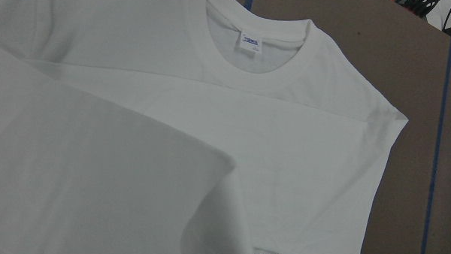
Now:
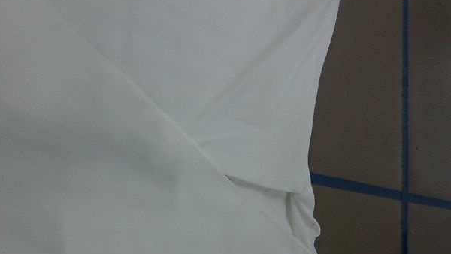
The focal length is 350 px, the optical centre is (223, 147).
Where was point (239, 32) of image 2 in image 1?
[327, 177]
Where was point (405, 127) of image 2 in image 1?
[426, 221]
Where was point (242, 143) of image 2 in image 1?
[323, 244]
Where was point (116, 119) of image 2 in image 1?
[264, 239]
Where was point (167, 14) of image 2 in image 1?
[291, 174]
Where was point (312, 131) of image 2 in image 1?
[364, 231]
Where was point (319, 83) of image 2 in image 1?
[371, 199]
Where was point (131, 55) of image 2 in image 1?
[272, 202]
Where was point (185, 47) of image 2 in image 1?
[298, 192]
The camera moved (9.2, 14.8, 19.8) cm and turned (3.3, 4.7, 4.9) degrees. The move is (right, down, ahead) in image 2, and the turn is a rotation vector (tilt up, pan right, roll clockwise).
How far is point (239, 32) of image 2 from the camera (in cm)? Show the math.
Same point in image 1: (327, 177)
Lens distortion: small
Corrected for the turn = (327, 177) rotated by (-3.3, -4.7, -4.9) degrees = (300, 189)
Disparity in y = 189 - 32 = 157 px
Pixels from centre = 189 - 147 = 42 px
Depth = (focal length * move down - pixels from centre * move ahead) / disparity = (350 * 14.8 - 42 * 19.8) / 157 = (5180 - 831.6) / 157 = 4348.4 / 157 = 27.7 cm
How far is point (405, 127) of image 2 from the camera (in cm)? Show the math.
Same point in image 1: (426, 221)
Lens distortion: small
Corrected for the turn = (426, 221) rotated by (-3.3, -4.7, -4.9) degrees = (398, 223)
Disparity in y = 223 - 127 = 96 px
Pixels from centre = 223 - 147 = 76 px
Depth = (focal length * move down - pixels from centre * move ahead) / disparity = (350 * 14.8 - 76 * 19.8) / 96 = (5180 - 1504.8) / 96 = 3675.2 / 96 = 38.3 cm
